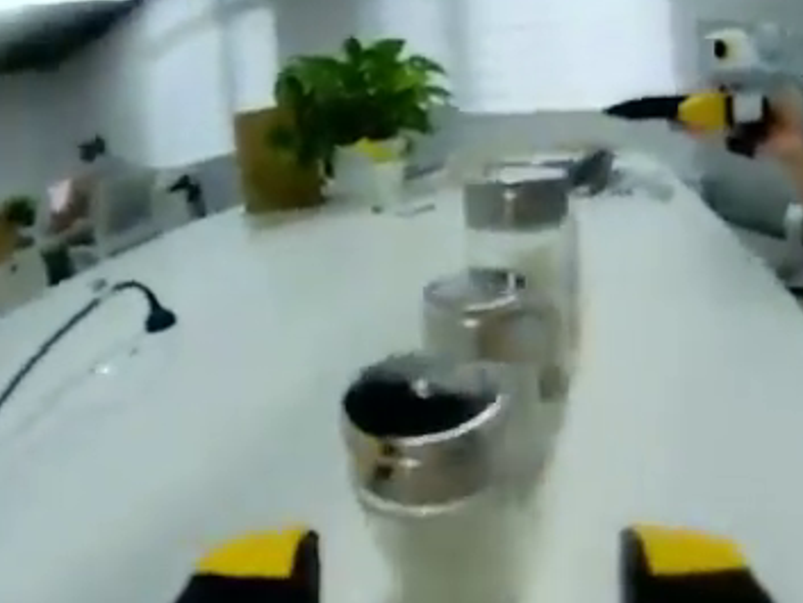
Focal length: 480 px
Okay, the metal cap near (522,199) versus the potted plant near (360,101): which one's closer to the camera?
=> the metal cap
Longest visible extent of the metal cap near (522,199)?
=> 52 millimetres
